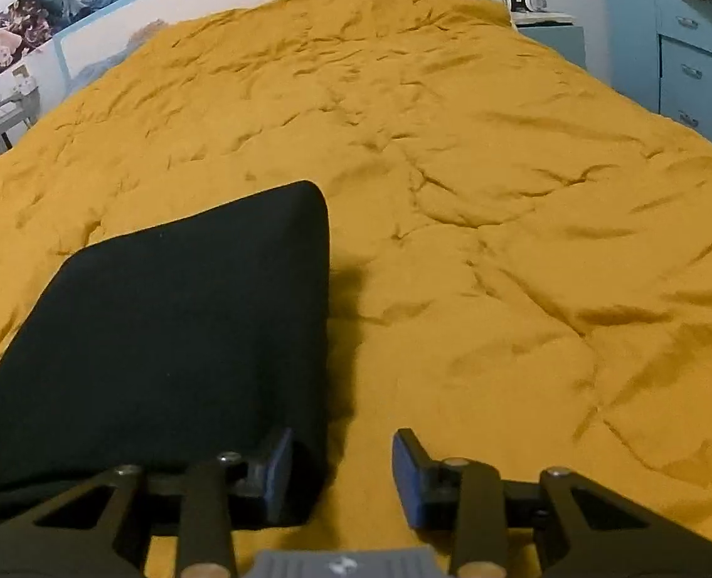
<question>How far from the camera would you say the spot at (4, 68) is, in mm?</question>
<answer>approx. 1565mm</answer>
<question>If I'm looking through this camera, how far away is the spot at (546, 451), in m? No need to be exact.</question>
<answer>approx. 0.15m</answer>
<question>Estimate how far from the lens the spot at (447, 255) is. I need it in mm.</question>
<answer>approx. 275mm</answer>
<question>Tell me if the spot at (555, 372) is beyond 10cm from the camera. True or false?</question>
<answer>true</answer>
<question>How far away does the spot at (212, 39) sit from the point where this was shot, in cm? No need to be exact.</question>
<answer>approx. 124cm</answer>
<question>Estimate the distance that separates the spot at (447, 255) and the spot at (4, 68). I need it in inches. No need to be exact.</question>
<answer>approx. 94in</answer>
